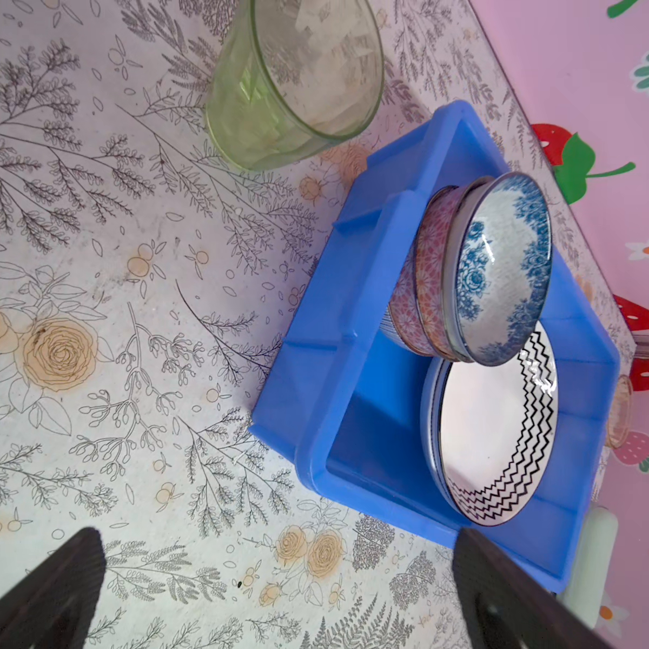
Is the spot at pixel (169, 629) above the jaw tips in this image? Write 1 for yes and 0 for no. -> 0
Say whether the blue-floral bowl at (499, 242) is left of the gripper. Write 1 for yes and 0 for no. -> 0
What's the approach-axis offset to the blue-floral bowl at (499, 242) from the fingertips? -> ~0.219 meters
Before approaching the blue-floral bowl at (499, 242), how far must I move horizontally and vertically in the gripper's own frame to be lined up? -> 0.173 meters to the right, 0.026 meters up
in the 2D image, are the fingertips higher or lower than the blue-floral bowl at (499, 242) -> lower
